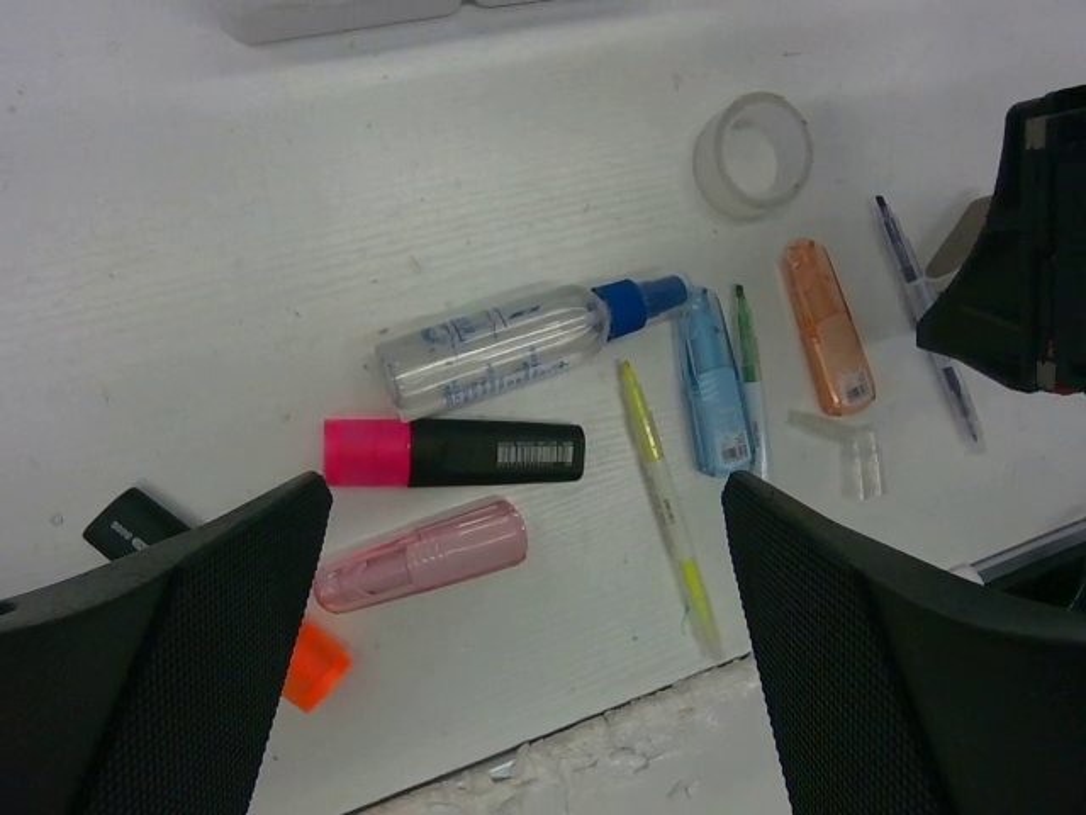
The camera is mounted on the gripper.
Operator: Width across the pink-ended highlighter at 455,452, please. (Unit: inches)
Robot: 1.0 in.
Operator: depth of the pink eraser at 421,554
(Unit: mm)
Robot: 260 mm.
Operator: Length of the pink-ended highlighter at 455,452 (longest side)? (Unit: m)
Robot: 0.104 m.
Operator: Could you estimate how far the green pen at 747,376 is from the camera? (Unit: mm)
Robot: 305 mm.
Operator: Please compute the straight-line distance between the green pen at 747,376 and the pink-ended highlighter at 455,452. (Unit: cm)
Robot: 14.0 cm.
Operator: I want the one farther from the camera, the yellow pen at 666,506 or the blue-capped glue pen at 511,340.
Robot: The yellow pen.
